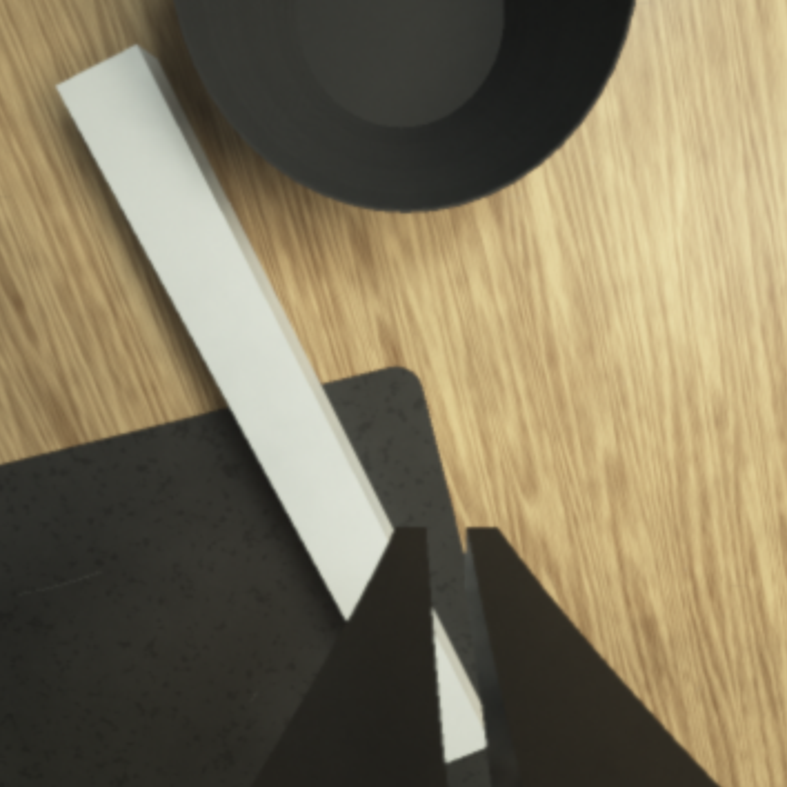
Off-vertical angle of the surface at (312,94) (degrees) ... 34°
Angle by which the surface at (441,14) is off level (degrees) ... 0°
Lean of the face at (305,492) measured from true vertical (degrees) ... 90°
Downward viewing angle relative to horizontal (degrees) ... 76°
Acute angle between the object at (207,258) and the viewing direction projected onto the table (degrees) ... 20°
